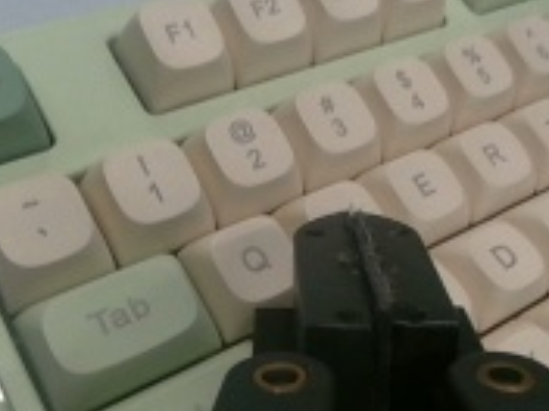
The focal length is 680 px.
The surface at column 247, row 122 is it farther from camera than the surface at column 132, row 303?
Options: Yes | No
Yes

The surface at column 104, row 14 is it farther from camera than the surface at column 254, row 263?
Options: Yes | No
Yes

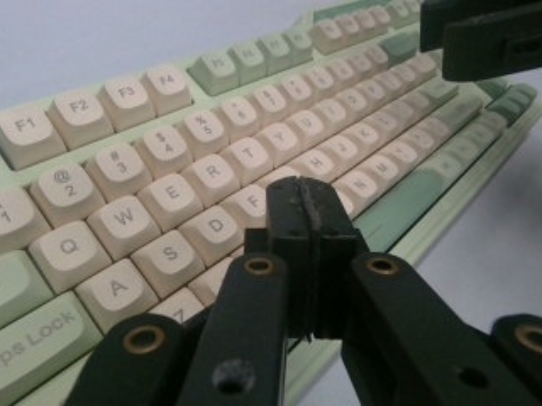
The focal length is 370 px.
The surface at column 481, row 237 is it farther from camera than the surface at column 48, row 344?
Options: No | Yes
Yes

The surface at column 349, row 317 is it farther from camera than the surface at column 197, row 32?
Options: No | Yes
No

